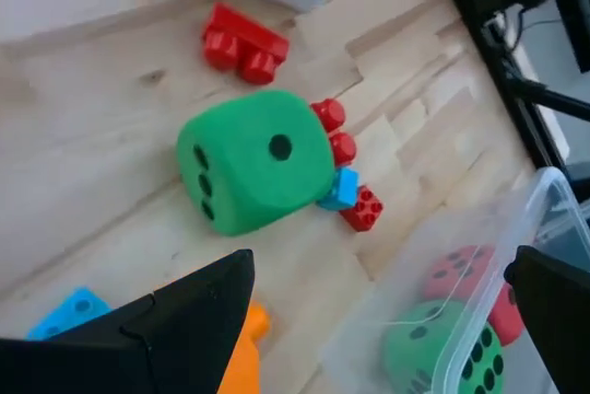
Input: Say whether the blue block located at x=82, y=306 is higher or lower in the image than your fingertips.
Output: lower
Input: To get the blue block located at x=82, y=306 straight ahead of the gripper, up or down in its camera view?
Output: down
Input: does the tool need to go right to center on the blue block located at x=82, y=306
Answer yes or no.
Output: no
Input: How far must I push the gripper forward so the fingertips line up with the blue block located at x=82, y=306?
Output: 7.0 centimeters
